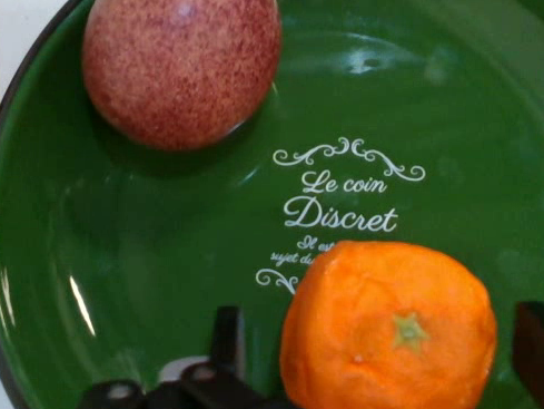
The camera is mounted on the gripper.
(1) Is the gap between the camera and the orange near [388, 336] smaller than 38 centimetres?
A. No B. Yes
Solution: B
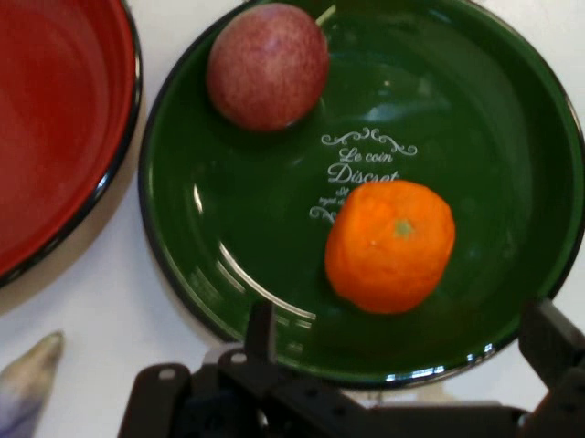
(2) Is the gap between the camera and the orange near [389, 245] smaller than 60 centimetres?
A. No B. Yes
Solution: B
